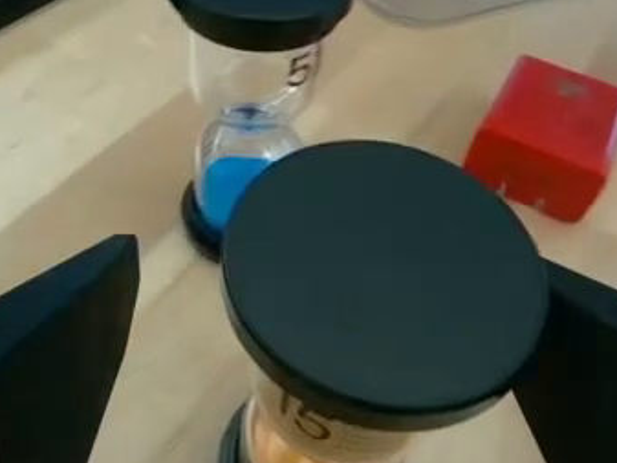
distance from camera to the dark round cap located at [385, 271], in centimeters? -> Maybe 8.3 cm.
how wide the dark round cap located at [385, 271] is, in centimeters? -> Just about 4.4 cm.
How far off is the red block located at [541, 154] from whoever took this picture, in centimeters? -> It's roughly 20.8 cm from the lens.
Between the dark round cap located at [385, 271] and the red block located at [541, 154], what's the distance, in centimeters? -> Close to 15.1 cm.
